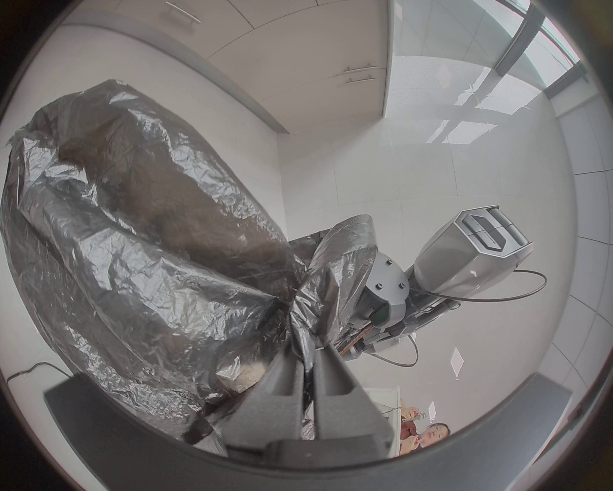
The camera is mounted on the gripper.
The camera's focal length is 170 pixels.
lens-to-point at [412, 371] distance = 1018 mm.
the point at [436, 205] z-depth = 850 mm.
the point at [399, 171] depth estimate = 895 mm.
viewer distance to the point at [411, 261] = 955 mm.
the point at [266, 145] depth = 982 mm.
